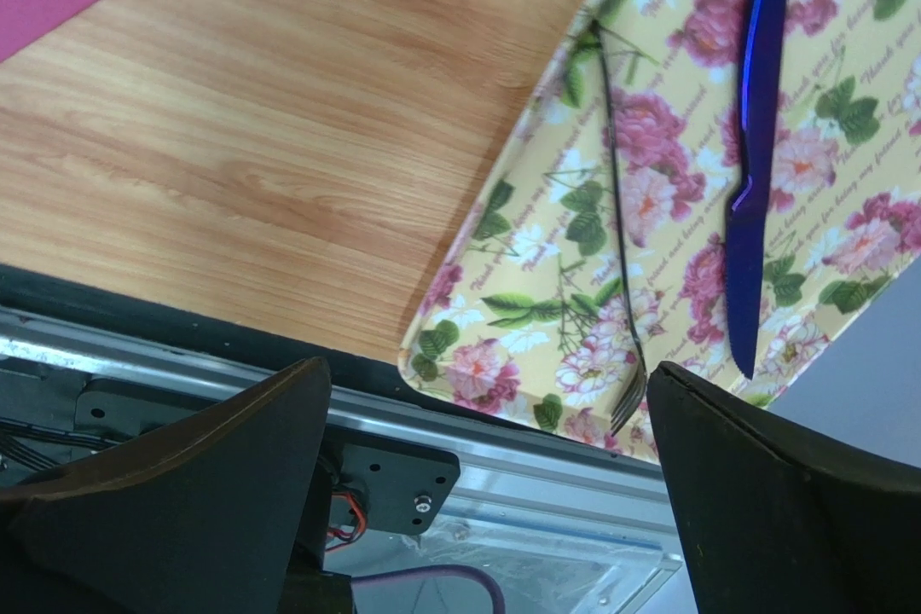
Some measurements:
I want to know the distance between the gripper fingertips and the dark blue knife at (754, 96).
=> 6.8 in
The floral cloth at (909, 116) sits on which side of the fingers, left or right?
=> Right
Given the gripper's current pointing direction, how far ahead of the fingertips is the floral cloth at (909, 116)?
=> 5.5 in
